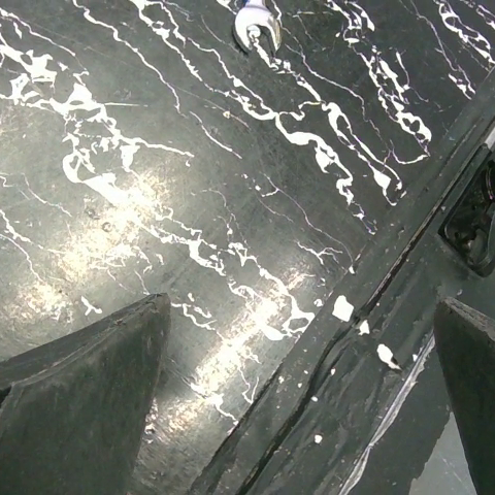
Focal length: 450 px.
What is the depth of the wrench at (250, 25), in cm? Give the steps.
Real size ≈ 4.1 cm
Endpoints: (234, 25), (280, 27)
Size in pixels = sqrt((280 - 234)^2 + (27 - 25)^2) = 46 px
Distance from the camera = focal length * real size / size in pixels = 450 * 4.1 / 46 = 40.1 cm
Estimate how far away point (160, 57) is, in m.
0.35
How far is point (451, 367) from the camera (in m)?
0.13
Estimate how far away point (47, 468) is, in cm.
8.0
